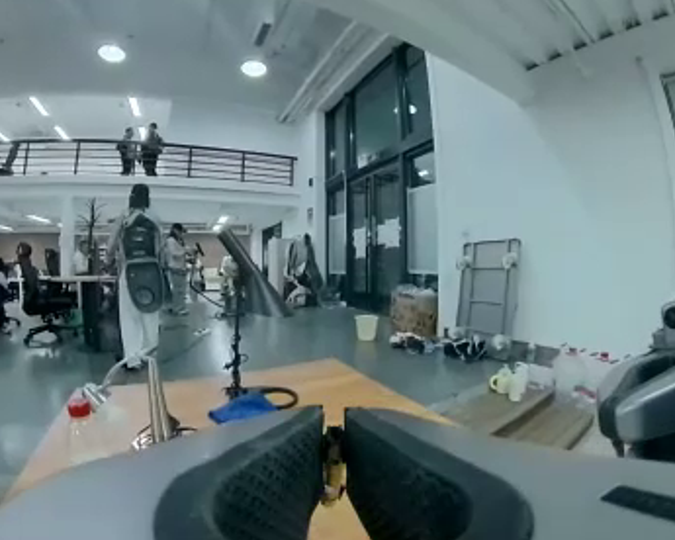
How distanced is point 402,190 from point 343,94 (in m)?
3.075

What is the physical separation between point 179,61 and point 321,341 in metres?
5.540

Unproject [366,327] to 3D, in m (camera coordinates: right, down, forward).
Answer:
(0.353, 0.695, 3.493)

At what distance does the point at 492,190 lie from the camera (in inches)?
107.50

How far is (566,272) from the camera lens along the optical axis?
2086 mm

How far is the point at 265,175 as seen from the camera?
635.7 cm

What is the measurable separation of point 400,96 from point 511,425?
4702 mm

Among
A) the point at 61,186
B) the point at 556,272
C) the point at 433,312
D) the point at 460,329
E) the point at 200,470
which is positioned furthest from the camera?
the point at 61,186

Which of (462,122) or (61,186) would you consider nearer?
(462,122)

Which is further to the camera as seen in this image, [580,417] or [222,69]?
[222,69]

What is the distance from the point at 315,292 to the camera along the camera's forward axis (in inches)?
234.54

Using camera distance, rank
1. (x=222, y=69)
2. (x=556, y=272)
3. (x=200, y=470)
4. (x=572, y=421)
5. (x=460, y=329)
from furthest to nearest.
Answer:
(x=222, y=69)
(x=460, y=329)
(x=556, y=272)
(x=572, y=421)
(x=200, y=470)

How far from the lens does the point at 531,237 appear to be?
7.778 feet

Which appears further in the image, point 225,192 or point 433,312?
point 225,192

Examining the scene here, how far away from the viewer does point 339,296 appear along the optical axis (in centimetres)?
603.6

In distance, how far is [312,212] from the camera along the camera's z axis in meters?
6.493

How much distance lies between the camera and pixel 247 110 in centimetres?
605.3

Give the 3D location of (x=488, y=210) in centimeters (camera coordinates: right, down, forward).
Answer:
(152.2, -60.0, 276.7)

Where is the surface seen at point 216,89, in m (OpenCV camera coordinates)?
(-2.549, -3.833, 5.365)

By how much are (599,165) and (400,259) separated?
2946 millimetres

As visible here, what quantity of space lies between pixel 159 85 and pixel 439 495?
23.477 ft

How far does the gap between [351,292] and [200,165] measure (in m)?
4.110

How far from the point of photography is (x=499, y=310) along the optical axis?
259.7 centimetres
